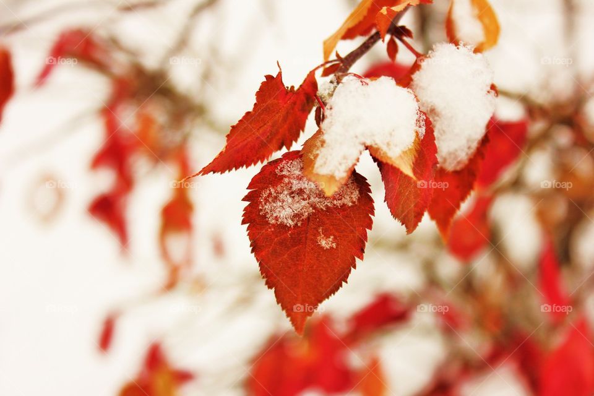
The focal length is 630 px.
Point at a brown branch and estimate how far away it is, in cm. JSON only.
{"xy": [367, 46], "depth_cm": 18.5}
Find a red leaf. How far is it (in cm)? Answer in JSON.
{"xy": [305, 234], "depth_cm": 17.5}
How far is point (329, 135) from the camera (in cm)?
16.5
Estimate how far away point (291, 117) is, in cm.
17.9
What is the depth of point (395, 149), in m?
0.159
